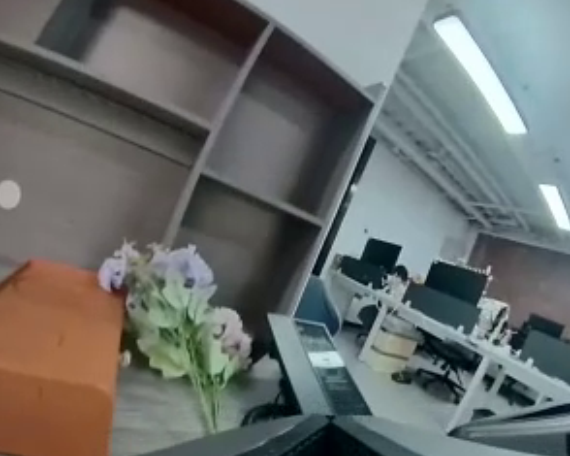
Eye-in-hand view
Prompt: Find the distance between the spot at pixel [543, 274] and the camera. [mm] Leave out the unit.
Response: 3789

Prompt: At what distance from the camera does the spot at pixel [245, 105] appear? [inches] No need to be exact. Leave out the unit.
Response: 24

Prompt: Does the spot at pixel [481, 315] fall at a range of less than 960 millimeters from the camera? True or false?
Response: false

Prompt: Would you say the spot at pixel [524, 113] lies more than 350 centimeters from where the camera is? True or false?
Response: false

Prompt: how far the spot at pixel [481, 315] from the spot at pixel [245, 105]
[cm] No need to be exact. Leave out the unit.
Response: 240

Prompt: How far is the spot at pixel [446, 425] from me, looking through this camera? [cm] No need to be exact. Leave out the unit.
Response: 189

